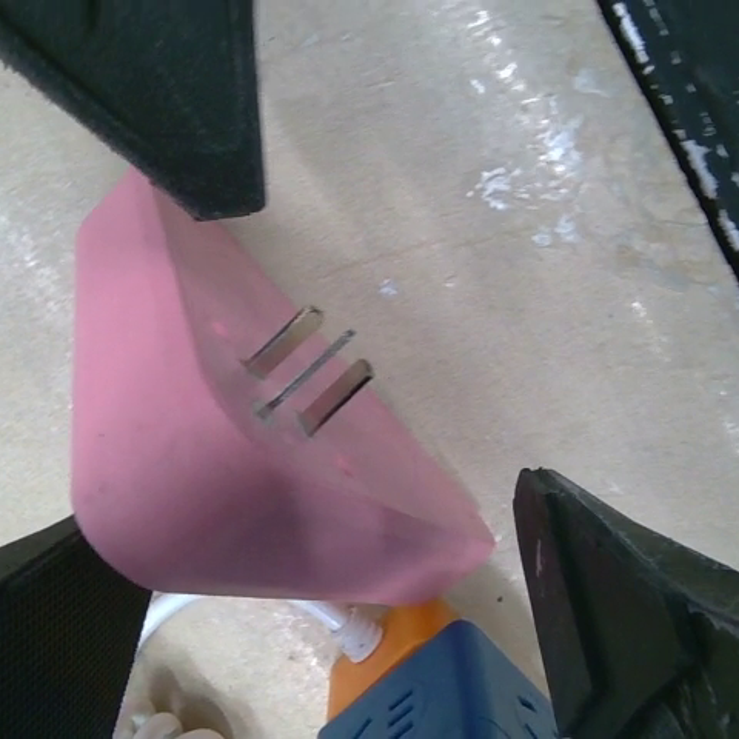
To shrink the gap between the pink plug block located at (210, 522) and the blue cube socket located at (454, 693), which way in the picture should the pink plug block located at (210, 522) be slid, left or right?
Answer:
Right.
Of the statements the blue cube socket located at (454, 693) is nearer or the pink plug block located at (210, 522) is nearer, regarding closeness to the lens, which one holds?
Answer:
The pink plug block is nearer.
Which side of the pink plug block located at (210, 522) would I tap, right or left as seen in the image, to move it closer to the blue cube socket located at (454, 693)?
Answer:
Left.
